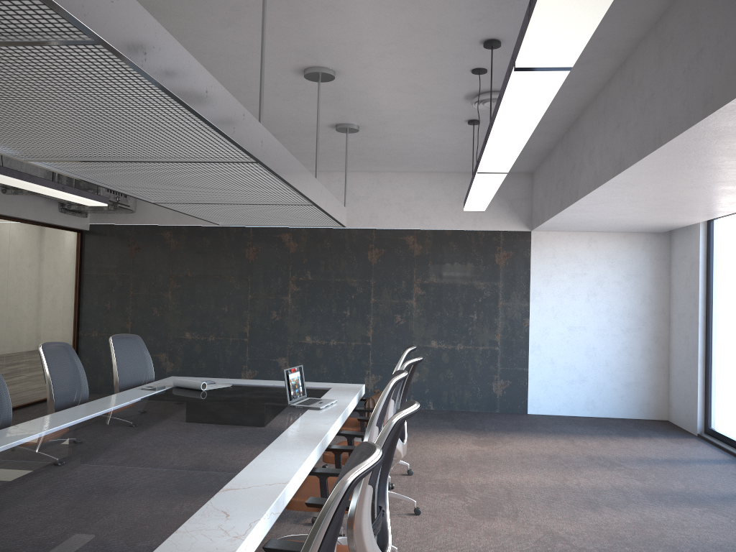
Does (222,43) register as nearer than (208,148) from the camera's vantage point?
No

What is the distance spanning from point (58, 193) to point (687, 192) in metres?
5.56

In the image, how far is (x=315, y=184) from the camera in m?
4.88

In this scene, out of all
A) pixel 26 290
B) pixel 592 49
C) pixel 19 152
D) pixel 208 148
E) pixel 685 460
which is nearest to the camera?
pixel 208 148

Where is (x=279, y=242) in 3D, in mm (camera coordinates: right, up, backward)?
(-1290, 486, -9265)

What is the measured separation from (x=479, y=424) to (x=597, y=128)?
4128mm

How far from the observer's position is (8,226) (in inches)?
312

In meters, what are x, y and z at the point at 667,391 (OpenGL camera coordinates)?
(4.06, -1.57, -8.65)

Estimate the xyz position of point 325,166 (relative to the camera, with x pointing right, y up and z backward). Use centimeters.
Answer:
(-58, 152, -882)

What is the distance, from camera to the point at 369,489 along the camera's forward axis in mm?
2427

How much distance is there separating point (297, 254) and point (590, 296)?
4.15 meters

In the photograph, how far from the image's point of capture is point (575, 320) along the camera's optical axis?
8.80m

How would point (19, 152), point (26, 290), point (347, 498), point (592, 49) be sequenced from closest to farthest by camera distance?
point (347, 498) → point (19, 152) → point (592, 49) → point (26, 290)

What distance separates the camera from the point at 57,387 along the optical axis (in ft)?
15.7

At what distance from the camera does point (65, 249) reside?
9.17 meters

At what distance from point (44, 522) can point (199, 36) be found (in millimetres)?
3280

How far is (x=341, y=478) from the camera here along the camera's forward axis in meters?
1.66

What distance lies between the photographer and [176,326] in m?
9.39

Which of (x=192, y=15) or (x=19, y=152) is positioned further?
(x=192, y=15)

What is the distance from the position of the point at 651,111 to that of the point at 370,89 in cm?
233

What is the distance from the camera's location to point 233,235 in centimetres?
933

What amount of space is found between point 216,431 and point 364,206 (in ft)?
18.6

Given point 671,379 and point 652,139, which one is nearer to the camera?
point 652,139
